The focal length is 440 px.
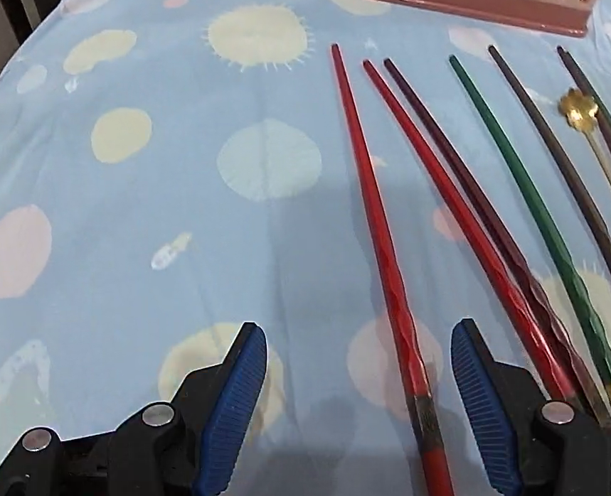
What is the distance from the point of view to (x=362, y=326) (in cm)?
16.0

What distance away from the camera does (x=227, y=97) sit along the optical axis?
0.719 ft

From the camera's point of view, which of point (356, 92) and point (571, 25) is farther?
point (571, 25)

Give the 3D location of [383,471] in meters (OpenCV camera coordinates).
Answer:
(0.024, 0.077, 0.134)

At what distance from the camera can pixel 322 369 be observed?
153mm

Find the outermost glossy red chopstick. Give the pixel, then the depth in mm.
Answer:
(381, 237), 175 mm

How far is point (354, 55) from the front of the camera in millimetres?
238

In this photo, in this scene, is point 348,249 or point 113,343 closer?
point 113,343

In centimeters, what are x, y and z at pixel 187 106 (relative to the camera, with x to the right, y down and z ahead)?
(-6.3, -7.2, 21.6)

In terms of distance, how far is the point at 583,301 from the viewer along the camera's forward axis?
0.157 m

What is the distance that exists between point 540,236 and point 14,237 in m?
0.245

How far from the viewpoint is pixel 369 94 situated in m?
0.222

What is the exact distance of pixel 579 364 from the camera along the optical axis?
0.473 feet

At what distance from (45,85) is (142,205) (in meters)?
0.130

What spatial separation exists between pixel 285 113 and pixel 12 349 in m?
0.171

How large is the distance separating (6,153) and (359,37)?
0.222 meters

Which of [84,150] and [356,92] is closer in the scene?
[84,150]

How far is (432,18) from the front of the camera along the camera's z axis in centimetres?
26.1
